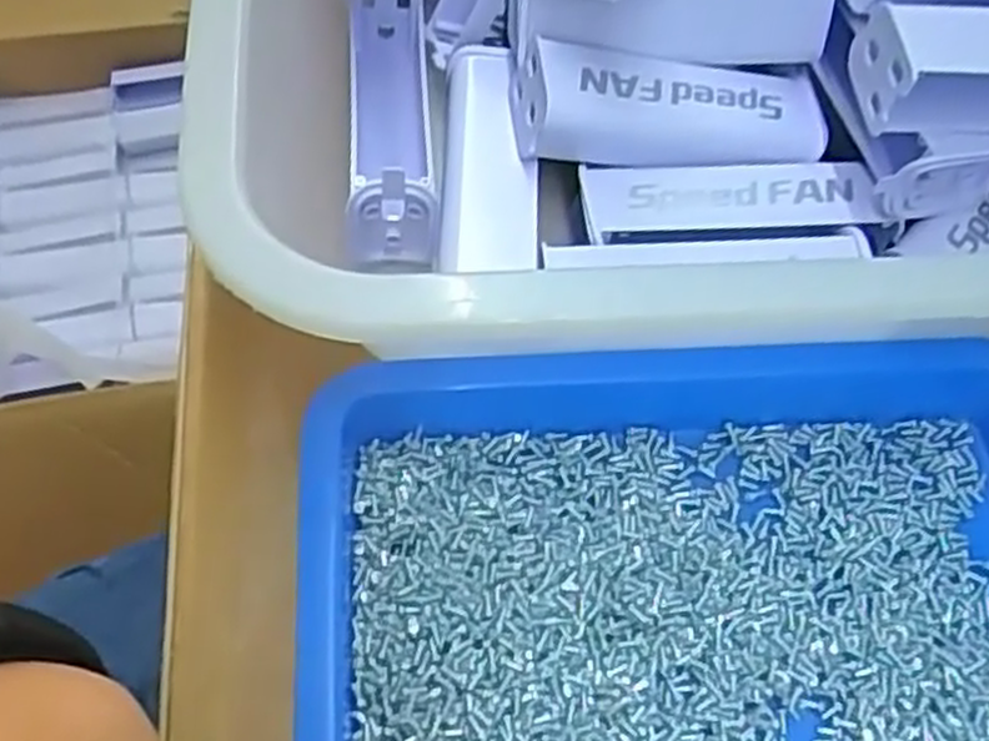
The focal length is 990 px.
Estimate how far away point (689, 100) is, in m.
0.304
